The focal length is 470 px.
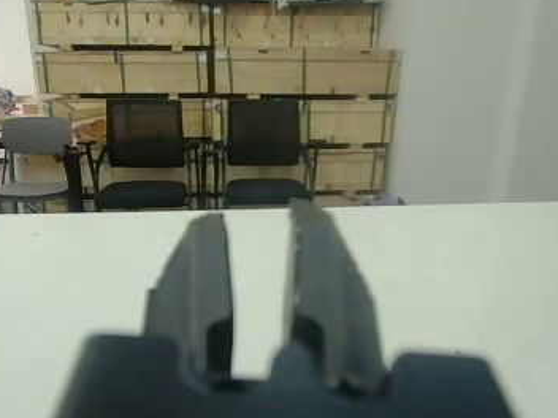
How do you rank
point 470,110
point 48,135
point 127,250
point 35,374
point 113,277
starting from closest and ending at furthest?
point 35,374, point 113,277, point 127,250, point 48,135, point 470,110

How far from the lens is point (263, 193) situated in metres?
2.623

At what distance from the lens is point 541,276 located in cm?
44.4

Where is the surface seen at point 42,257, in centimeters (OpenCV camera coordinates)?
(-24.4, 4.9, 46.8)

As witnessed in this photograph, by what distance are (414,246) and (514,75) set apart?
2.547m

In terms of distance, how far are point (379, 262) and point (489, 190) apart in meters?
2.602

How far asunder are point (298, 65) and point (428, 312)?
2.869 meters

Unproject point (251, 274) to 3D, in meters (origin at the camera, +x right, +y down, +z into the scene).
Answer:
(-0.026, 0.062, 0.434)

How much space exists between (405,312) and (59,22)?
3451 millimetres

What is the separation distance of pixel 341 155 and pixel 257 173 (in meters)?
0.590

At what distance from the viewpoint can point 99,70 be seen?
124.11 inches

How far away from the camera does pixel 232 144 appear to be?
2.841 meters

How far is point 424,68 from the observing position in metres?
2.772

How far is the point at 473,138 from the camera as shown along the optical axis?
9.135 ft

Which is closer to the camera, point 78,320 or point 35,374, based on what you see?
point 35,374

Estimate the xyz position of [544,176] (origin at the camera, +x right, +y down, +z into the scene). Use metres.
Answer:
(1.497, -0.177, 2.754)

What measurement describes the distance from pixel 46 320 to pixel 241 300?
0.148 meters

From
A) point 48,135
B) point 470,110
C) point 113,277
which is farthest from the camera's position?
point 470,110

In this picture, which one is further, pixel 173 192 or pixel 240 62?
pixel 240 62

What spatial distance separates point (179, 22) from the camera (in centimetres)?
316.1

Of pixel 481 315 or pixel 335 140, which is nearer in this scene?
pixel 481 315

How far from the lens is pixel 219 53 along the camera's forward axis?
10.299 feet

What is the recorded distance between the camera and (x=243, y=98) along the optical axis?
9.372 feet
